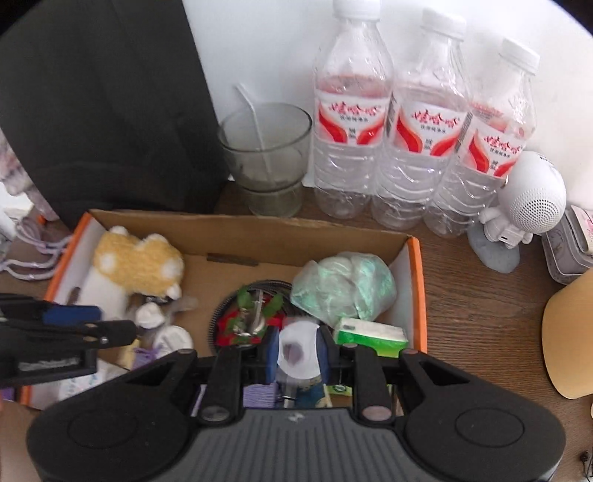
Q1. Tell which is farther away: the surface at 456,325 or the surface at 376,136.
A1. the surface at 456,325

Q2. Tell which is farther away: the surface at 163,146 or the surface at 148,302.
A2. the surface at 148,302

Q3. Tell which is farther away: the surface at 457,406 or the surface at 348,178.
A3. the surface at 348,178

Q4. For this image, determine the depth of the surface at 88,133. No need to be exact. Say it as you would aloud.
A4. one hundred fifty-six millimetres

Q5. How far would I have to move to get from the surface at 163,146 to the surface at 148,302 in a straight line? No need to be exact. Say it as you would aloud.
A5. one hundred fifty millimetres

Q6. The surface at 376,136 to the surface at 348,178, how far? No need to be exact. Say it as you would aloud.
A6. fifty-two millimetres

